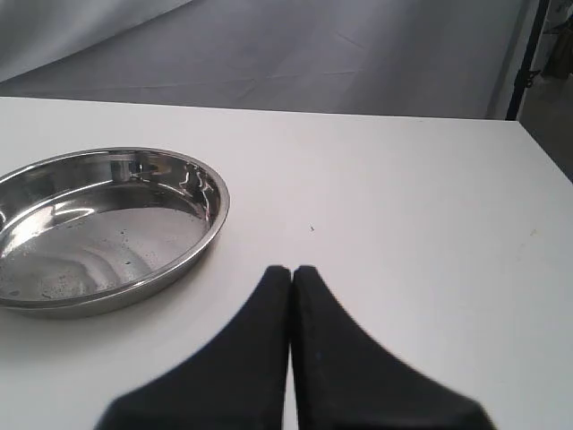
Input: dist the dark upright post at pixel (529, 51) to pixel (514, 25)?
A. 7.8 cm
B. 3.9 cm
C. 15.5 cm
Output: A
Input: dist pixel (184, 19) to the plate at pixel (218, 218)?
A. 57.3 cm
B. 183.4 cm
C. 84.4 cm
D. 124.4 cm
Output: C
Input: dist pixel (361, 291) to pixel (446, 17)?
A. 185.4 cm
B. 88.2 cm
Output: B
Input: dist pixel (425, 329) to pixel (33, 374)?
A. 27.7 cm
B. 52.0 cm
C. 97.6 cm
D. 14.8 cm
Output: A
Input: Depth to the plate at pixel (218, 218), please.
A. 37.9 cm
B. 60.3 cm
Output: A
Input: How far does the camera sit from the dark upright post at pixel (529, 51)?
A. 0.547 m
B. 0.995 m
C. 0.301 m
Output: B
